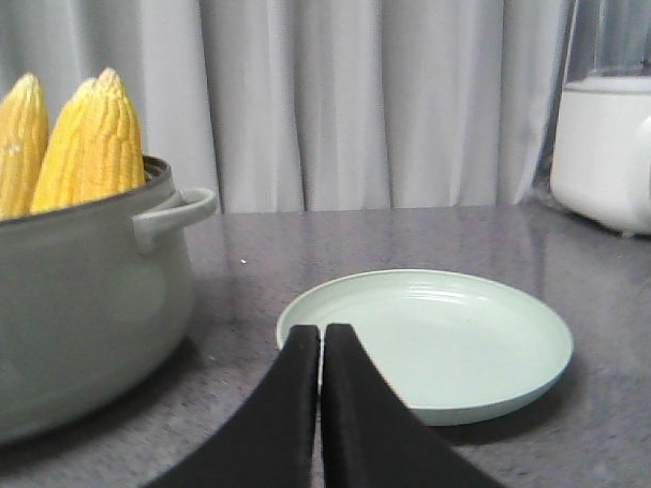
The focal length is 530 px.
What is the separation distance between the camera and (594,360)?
1.232 ft

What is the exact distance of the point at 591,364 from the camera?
0.37 metres

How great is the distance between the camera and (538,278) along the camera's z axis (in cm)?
51.7

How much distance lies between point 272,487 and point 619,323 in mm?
437

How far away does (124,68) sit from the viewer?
73.7 cm

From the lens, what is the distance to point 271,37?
69.7 centimetres

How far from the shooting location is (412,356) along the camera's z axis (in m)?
0.38

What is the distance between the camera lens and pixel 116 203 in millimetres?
311

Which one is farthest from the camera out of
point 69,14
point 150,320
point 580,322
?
point 69,14

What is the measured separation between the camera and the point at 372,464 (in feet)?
0.22

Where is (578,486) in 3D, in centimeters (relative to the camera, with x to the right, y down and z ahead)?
(12.6, 12.0, 26.9)

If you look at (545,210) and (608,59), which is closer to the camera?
(608,59)

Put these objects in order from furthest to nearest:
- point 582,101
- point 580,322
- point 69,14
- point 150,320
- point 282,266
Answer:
point 69,14, point 582,101, point 282,266, point 580,322, point 150,320

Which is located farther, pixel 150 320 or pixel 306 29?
pixel 306 29

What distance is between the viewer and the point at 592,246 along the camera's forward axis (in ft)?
1.96

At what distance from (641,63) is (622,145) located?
13.6cm

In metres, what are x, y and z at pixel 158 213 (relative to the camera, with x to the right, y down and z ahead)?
(-0.102, -0.018, 0.323)

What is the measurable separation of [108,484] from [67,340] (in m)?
0.08

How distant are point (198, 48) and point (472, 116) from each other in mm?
384

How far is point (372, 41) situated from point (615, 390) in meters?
0.52

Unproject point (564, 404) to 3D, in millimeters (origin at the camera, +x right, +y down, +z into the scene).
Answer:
(146, 98, 330)

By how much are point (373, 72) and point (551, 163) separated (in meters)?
0.28

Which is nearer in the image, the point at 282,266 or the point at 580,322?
the point at 580,322
